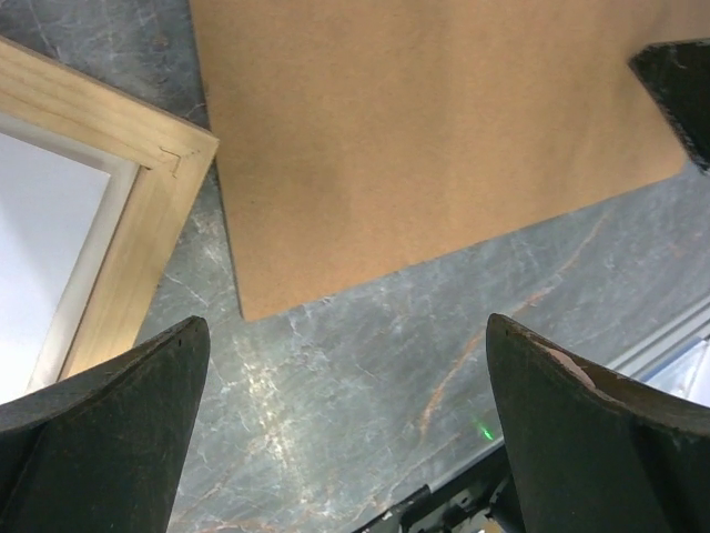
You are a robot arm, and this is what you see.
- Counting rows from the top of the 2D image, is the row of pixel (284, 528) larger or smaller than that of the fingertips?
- larger
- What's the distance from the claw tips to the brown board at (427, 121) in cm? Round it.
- 10 centimetres
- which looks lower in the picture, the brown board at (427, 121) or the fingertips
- the fingertips
